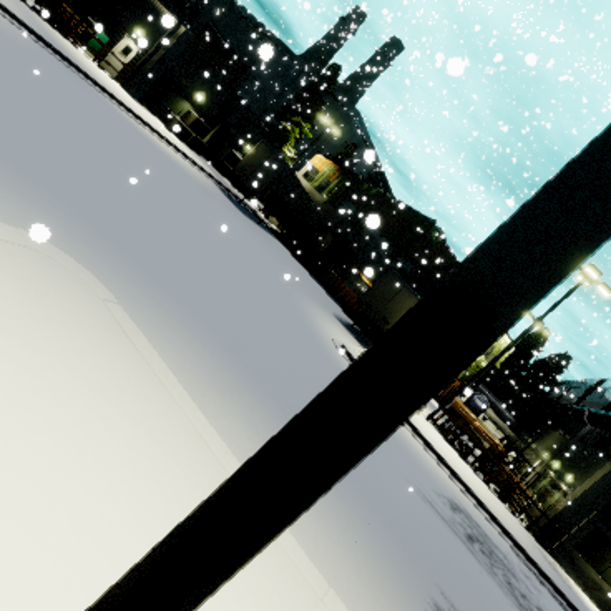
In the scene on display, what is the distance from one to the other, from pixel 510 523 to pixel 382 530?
14.1 metres

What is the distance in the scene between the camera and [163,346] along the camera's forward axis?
789cm

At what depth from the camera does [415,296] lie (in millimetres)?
29681

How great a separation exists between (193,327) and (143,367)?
3.39 meters

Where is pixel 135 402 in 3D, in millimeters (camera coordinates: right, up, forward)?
(-1743, -995, 5456)

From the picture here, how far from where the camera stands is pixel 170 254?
12.2 metres

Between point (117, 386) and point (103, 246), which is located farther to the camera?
point (103, 246)

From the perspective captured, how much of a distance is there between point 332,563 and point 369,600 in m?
0.69

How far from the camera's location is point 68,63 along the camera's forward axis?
22.1 metres

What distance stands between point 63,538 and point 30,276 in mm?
3236

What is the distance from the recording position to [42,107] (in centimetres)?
1323

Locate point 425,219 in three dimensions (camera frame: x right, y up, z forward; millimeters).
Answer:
(10352, 7350, 45555)

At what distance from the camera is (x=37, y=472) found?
3718mm

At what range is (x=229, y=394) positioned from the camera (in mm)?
8536

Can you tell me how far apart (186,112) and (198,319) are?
28136 millimetres

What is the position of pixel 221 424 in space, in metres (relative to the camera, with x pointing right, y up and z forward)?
(-1.17, -1.66, 7.42)

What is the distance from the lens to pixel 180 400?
622 cm

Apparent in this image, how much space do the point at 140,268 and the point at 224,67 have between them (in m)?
41.1

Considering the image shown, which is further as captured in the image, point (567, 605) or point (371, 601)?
point (567, 605)

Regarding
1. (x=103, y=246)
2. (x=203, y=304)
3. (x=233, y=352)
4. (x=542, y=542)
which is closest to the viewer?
(x=103, y=246)

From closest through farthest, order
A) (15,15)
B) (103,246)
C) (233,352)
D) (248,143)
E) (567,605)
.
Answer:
(103,246) < (233,352) < (567,605) < (15,15) < (248,143)

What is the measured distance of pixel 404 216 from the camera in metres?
46.2

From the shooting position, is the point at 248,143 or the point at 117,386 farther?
the point at 248,143
